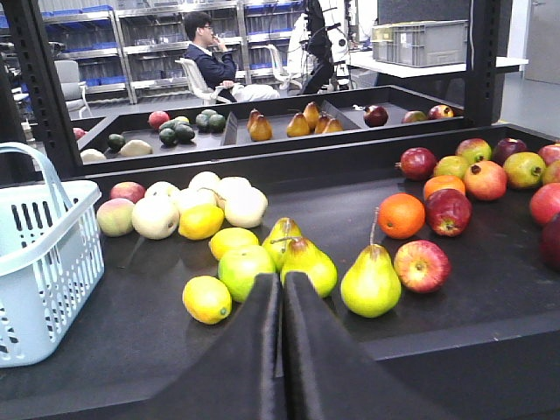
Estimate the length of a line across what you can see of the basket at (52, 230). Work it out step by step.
Physical size ≈ 22.8 cm
Edges: (52, 164), (52, 352)
Size in the image = 352 - 164 = 188 px
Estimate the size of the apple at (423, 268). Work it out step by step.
Physical size ≈ 6.7 cm
Edges: (410, 242), (434, 290)
Size in the image = √((434 - 410)² + (290 - 242)²) = 54 px
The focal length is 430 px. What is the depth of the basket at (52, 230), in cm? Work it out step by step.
Depth = focal length · physical size / size in the image = 430 · 22.8 / 188 = 52.1 cm
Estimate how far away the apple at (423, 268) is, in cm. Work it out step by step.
Depth = focal length · physical size / size in the image = 430 · 6.7 / 54 = 53.4 cm
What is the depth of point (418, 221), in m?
0.705
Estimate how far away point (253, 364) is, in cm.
7.4
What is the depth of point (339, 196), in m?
0.943
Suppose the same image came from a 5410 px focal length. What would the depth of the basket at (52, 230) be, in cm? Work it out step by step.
Depth = focal length · physical size / size in the image = 5410 · 22.8 / 188 = 656.1 cm
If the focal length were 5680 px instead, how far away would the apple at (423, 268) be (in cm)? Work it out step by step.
Depth = focal length · physical size / size in the image = 5680 · 6.7 / 54 = 704.7 cm
